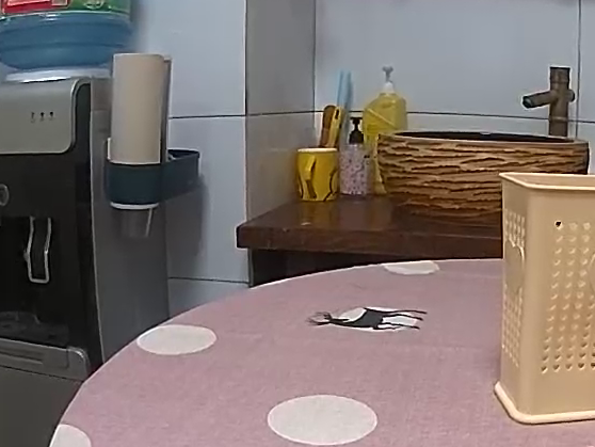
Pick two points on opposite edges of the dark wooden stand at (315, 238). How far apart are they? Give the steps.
Physical span ≈ 35.8 cm
Edges: (240, 247), (457, 222)
Span in pixels = √((457 - 240)² + (247 - 222)²) = 218 px
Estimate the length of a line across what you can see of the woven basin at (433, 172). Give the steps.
Physical span ≈ 14.1 cm
Edges: (481, 219), (483, 132)
Span in pixels = √((483 - 481)² + (219 - 132)²) = 87 px
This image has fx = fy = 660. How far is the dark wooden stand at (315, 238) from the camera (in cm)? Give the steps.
Depth = focal length × physical span / span in pixels = 660 × 35.8 / 218 = 108.4 cm
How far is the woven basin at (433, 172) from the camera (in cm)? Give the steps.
Depth = focal length × physical span / span in pixels = 660 × 14.1 / 87 = 107.0 cm
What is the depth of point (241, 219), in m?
1.13
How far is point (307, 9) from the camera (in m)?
1.34
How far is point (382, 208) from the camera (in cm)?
120.6
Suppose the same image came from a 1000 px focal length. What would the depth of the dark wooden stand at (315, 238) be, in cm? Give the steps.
Depth = focal length × physical span / span in pixels = 1000 × 35.8 / 218 = 164.2 cm
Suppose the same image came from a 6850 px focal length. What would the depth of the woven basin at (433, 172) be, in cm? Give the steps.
Depth = focal length × physical span / span in pixels = 6850 × 14.1 / 87 = 1110.2 cm
